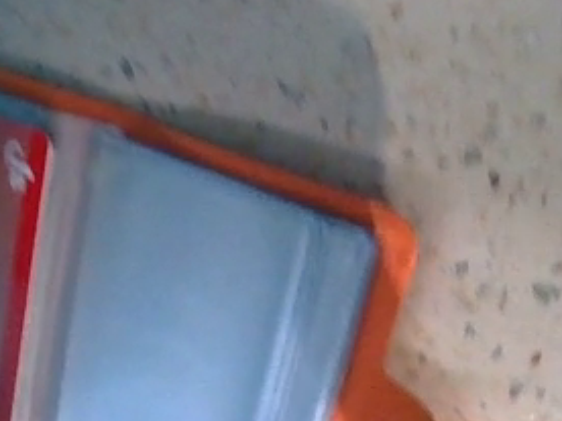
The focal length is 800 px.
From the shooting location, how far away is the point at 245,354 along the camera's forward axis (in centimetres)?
15.6

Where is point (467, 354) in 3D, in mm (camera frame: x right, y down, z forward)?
(34, 27, 147)

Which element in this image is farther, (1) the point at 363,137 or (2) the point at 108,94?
(2) the point at 108,94

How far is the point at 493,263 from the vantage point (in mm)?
143

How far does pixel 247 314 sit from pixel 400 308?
0.095ft

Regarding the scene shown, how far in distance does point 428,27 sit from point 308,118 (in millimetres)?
28

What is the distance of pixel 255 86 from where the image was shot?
16.2 cm

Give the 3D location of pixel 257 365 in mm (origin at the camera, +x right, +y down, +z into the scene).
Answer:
(-5, 30, 155)

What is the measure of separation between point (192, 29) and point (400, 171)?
53mm

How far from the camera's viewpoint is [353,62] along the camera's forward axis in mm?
151

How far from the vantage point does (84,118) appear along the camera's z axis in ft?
0.568

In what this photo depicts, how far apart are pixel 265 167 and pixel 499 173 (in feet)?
0.140

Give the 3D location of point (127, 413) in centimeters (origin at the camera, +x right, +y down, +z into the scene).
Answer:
(-3.4, 4.5, 17.1)

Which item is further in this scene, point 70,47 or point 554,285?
point 70,47

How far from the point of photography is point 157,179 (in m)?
0.160

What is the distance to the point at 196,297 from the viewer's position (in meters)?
0.160

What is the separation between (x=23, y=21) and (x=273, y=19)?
6.7 cm

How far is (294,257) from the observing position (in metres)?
0.148

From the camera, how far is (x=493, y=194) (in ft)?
0.465

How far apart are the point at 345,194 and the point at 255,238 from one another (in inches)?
0.73

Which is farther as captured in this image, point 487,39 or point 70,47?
point 70,47
